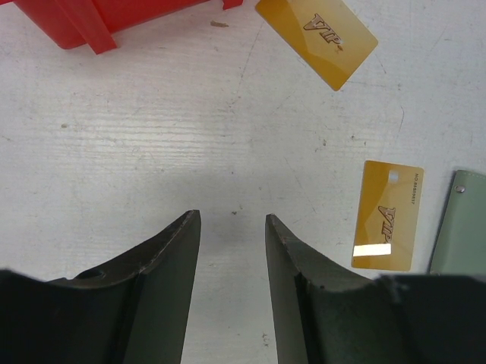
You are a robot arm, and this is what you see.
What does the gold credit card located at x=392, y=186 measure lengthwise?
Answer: Around 3.3 inches
